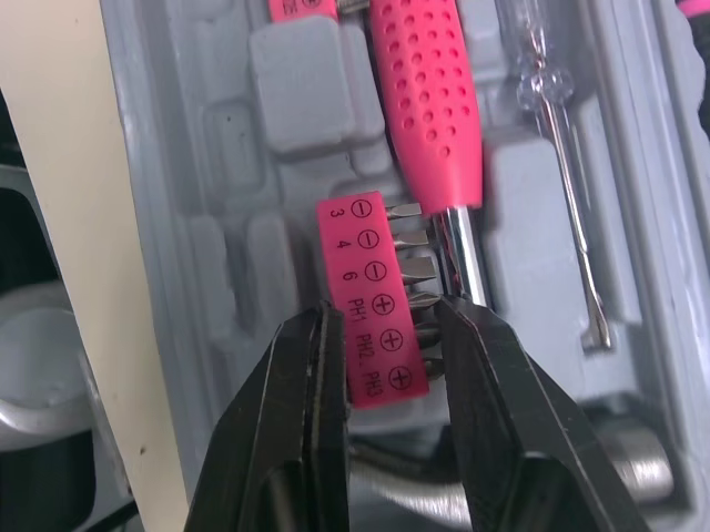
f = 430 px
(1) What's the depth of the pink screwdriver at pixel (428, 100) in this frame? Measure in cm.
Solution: 10.0 cm
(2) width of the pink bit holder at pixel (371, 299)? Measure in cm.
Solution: 1.5 cm
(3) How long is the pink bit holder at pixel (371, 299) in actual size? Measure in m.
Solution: 0.046 m
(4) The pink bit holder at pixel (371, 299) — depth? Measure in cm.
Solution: 9.3 cm
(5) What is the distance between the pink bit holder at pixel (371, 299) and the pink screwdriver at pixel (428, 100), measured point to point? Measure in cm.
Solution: 4.8 cm
